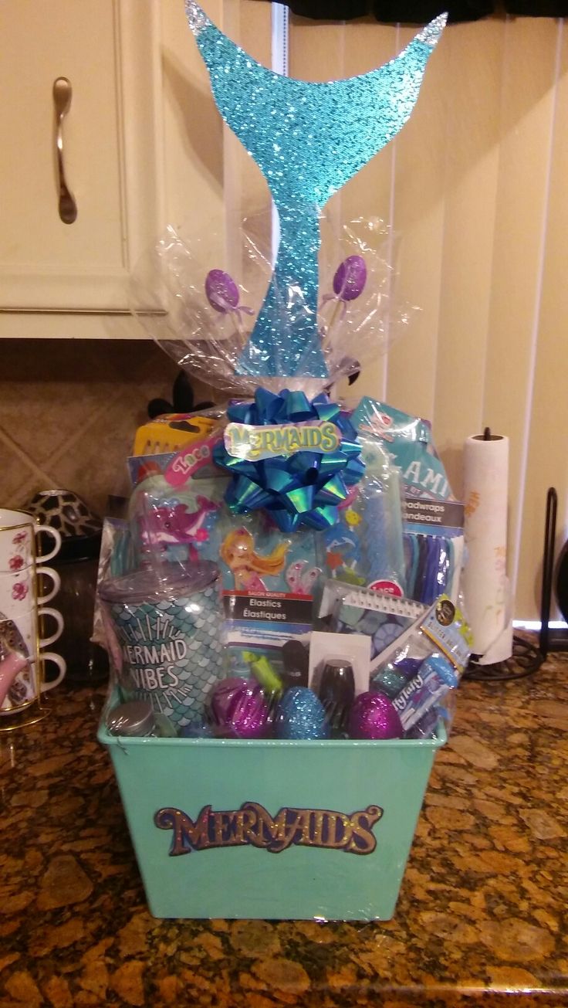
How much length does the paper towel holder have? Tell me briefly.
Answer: Best guess, 32.4 centimetres.
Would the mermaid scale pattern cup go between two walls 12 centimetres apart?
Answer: yes
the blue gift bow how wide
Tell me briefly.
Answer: 13.8 centimetres wide.
